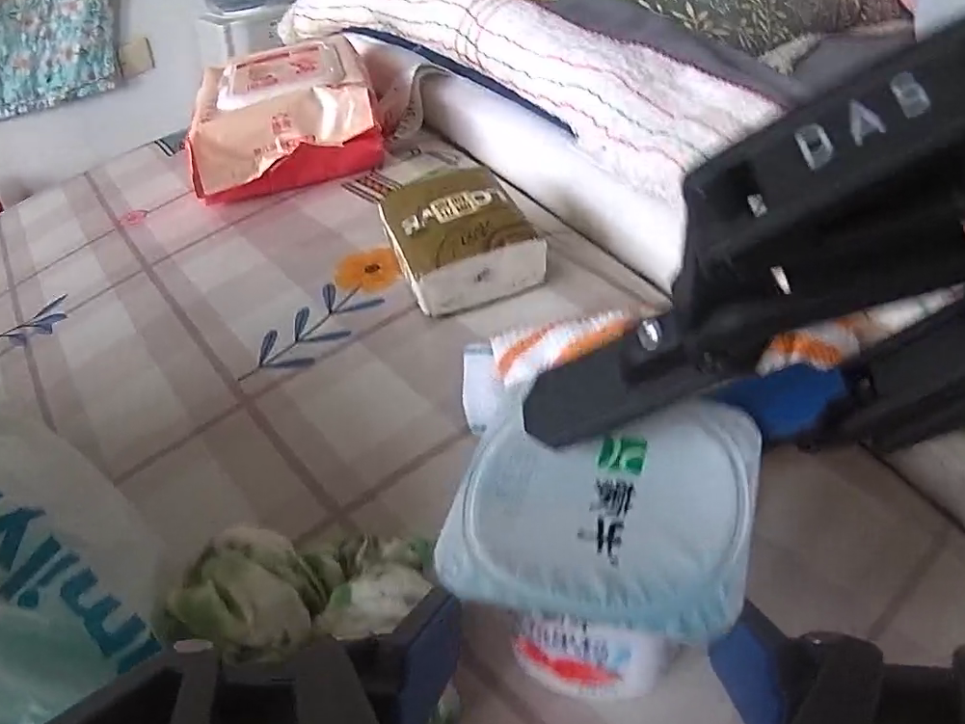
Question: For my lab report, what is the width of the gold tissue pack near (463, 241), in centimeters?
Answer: 5.4 cm, roughly.

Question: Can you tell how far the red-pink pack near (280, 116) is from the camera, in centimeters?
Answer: 35.6 cm or so.

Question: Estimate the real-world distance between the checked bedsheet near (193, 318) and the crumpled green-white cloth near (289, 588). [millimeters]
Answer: Straight line: 196 mm.

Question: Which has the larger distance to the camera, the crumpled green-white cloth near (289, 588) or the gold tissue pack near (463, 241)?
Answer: The gold tissue pack is the farther one.

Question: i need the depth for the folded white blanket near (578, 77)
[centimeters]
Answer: Estimated at 33.8 cm.

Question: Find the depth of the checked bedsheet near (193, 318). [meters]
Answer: It's roughly 0.303 m from the lens.

